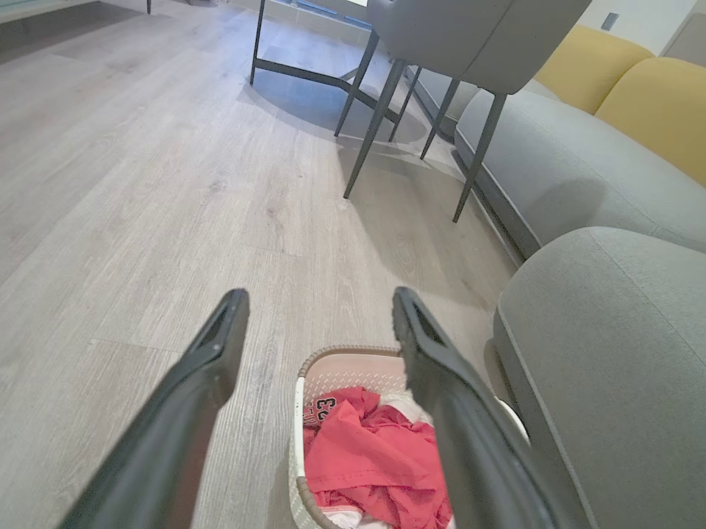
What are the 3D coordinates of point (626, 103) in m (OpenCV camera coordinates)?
(1.215, -0.716, 1.594)

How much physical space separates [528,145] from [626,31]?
163.2cm

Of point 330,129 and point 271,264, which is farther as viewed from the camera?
point 330,129

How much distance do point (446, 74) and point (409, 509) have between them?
3.151 ft

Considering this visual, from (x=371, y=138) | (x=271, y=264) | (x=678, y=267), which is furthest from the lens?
(x=371, y=138)

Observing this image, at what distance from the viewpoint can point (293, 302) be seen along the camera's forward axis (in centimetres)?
75.3

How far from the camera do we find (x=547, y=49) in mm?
890

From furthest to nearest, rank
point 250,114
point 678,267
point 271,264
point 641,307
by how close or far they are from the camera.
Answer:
point 250,114, point 271,264, point 678,267, point 641,307

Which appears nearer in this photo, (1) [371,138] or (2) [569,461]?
(2) [569,461]

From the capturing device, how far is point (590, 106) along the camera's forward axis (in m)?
1.769

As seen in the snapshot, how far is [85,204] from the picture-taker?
0.776m

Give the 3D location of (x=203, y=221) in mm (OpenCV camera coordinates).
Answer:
(-367, -107, 850)

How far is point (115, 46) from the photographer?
4.913 ft

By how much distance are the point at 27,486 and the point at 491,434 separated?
589mm

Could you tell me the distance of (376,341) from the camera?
0.744 m

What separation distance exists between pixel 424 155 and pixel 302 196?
0.724 metres

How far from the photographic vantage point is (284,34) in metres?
2.586

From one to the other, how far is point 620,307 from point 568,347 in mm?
95

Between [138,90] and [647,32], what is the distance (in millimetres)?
2558

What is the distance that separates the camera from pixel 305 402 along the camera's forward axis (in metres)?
0.540

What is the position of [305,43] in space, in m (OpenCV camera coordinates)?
(-0.348, -1.627, 2.527)

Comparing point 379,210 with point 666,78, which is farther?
point 666,78

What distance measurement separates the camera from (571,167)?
3.280 ft
